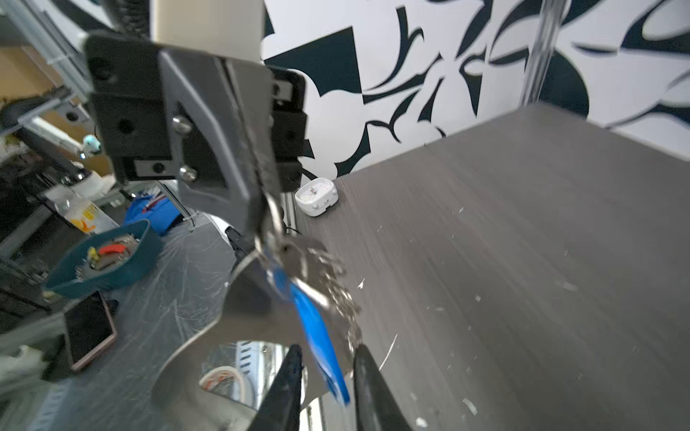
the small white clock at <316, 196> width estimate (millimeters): 97
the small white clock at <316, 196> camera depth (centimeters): 56
